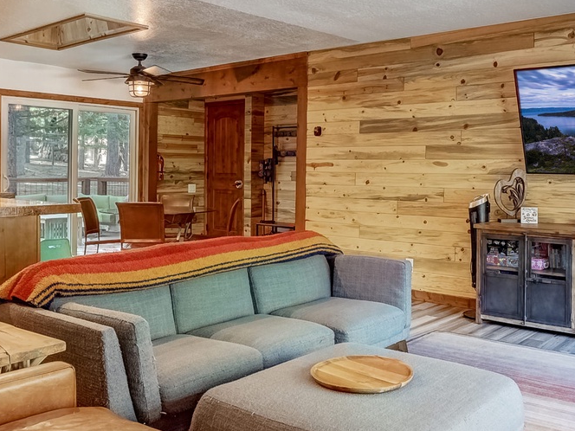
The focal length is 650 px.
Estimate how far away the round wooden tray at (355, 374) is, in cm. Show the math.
Endpoints: (310, 374), (412, 374)
Physical size ≈ 38.0 cm
Size in pixels = 412 − 310 = 102 px
Distance from the camera = focal length × physical size ÷ size in pixels = 650 × 38.0 ÷ 102 = 242.2 cm
